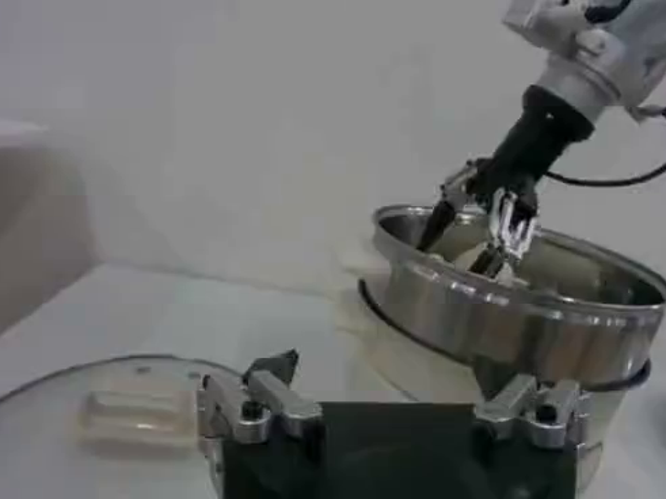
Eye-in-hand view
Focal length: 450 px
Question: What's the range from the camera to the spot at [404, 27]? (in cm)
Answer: 64

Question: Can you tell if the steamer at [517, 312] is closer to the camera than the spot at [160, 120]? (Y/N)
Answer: Y

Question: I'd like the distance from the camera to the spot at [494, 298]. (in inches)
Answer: 12

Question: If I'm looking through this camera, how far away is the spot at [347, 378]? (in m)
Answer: 0.57

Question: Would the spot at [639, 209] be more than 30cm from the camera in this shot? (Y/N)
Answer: Y

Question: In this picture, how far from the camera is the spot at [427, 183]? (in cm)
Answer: 72

